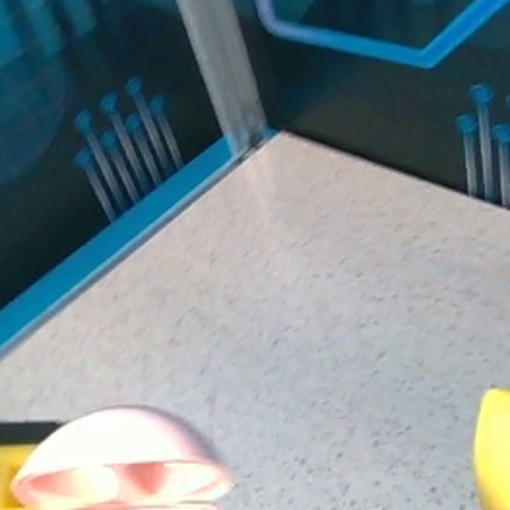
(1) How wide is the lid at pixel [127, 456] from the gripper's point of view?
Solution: about 2.1 cm
